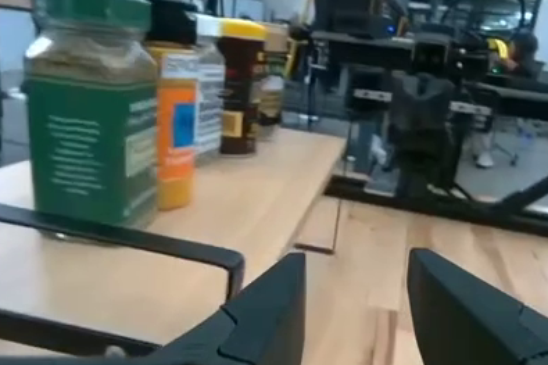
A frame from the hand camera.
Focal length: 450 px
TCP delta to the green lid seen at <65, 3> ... left by 0.108 m, up by 0.066 m, forward by 0.088 m
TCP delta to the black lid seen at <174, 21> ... left by 0.084 m, up by 0.060 m, forward by 0.141 m
